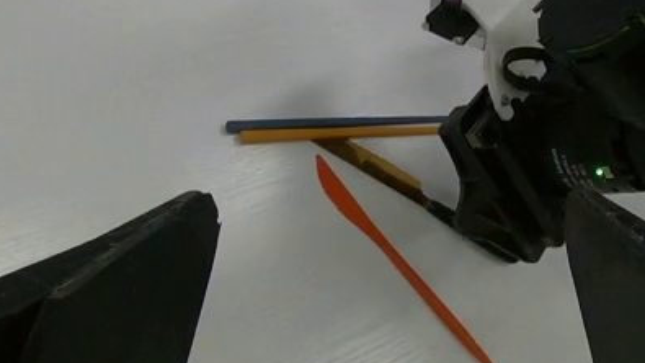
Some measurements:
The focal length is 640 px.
How far forward until the jaws are level with the orange-red knife seen at <402, 262>?
(A) 4 cm
(B) 12 cm
(C) 8 cm
(D) 5 cm
=> B
